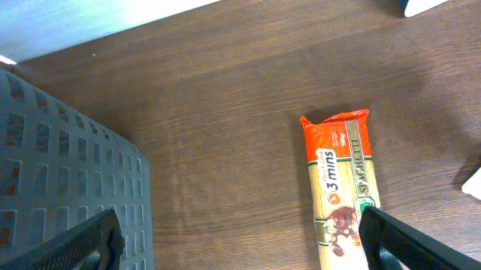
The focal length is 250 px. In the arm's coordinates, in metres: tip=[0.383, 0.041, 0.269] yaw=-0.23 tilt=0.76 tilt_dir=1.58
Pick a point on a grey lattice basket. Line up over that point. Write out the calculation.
Grey lattice basket: at (76, 169)
Going straight down, the gripper lands at: (281, 209)
Error right in the picture: about -0.182 m
Error up in the picture: about 0.036 m
Picture right, in the arm's axes = (cos(yaw), sin(yaw)) = (cos(-0.23), sin(-0.23)) = (0.974, -0.228)
Picture up, in the arm's axes = (-sin(yaw), cos(yaw)) = (0.228, 0.974)
Move = error right * picture right + error up * picture up = -0.182 * (0.974, -0.228) + 0.036 * (0.228, 0.974) = (-0.169, 0.077) m
New position = tip + move = (0.383, 0.041) + (-0.169, 0.077) = (0.214, 0.118) m
Distance to move = sqrt((-0.169)^2 + 0.077^2) = 0.186 m
Lined up before moving (within 0.02 m)? 0.186 >= 0.02, so no
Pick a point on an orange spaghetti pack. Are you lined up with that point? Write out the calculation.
Orange spaghetti pack: at (338, 146)
Going straight down, the gripper lands at: (281, 209)
Error right in the picture: about 0.080 m
Error up in the picture: about 0.082 m
Picture right, in the arm's axes = (cos(yaw), sin(yaw)) = (cos(-0.23), sin(-0.23)) = (0.974, -0.228)
Picture up, in the arm's axes = (-sin(yaw), cos(yaw)) = (0.228, 0.974)
Move = error right * picture right + error up * picture up = 0.080 * (0.974, -0.228) + 0.082 * (0.228, 0.974) = (0.097, 0.062) m
New position = tip + move = (0.383, 0.041) + (0.097, 0.062) = (0.480, 0.103) m
Distance to move = sqrt(0.097^2 + 0.062^2) = 0.115 m
Lined up (within 0.02 m)? 0.115 >= 0.02, so no
